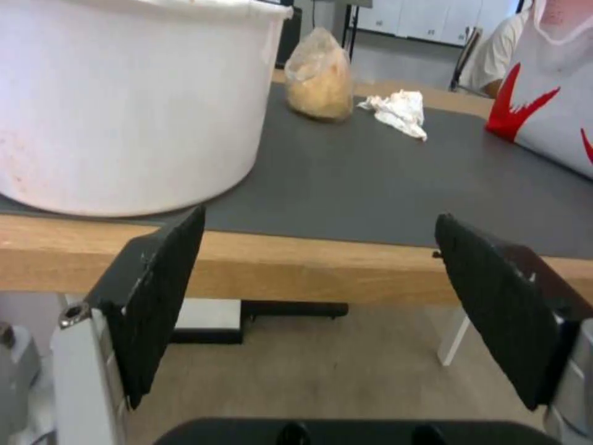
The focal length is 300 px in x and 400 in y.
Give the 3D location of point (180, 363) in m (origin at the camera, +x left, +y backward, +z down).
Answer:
(0.404, -1.057, 0.375)

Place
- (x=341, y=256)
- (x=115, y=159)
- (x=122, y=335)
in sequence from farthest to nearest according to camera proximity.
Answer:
(x=341, y=256)
(x=115, y=159)
(x=122, y=335)

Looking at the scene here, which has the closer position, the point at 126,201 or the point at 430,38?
the point at 126,201

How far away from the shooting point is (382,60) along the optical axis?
3.114 metres

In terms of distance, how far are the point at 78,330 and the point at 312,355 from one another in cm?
115.8

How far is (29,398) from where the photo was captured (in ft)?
0.225

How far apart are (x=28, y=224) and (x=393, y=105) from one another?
42.5cm

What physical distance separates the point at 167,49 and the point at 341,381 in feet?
3.654

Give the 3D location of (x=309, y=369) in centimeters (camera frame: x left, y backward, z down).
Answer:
(-5.6, -111.8, 41.1)

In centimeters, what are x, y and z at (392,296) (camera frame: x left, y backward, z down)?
(-6.2, -19.1, 3.5)

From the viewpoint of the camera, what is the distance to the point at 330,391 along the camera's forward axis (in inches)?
42.15

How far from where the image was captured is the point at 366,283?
0.607 ft

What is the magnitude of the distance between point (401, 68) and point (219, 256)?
11.394 ft

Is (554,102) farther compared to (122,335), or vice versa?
(554,102)

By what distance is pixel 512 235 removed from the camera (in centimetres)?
23.6

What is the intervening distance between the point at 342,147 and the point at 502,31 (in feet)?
7.554

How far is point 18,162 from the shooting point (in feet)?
0.485

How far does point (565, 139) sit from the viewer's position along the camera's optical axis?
0.385m

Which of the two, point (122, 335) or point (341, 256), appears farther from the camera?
point (341, 256)

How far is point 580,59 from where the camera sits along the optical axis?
0.350 metres

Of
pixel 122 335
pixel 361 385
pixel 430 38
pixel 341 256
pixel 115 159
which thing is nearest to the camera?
pixel 122 335

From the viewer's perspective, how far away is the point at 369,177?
0.908ft

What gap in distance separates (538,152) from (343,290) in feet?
1.390
